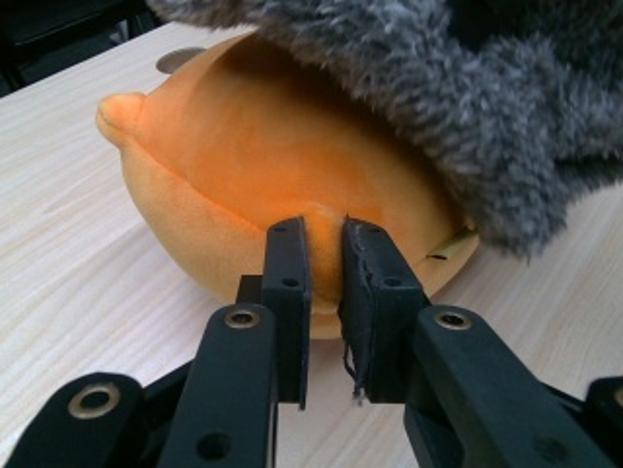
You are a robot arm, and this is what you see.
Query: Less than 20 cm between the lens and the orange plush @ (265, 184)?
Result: yes
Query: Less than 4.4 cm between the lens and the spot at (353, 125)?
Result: no
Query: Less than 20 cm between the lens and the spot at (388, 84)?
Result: yes
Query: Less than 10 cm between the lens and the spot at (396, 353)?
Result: yes
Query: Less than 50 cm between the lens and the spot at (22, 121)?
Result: yes
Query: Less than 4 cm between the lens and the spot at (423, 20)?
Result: no
